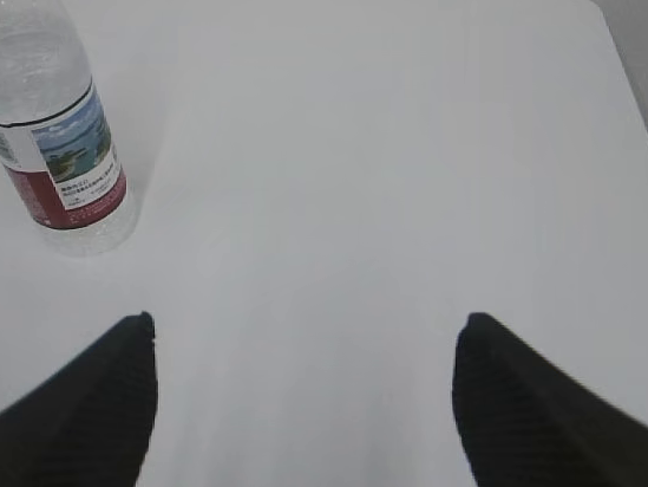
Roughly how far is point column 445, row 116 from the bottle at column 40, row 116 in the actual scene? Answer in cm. ~32.3 cm
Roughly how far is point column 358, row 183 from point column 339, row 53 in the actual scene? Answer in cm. ~16.0 cm
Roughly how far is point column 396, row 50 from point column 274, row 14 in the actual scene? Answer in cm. ~12.6 cm
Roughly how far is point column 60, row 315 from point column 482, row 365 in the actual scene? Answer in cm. ~32.3 cm
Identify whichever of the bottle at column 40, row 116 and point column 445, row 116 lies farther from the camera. Point column 445, row 116 lies farther out.
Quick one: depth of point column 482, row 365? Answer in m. It's 0.105 m away.
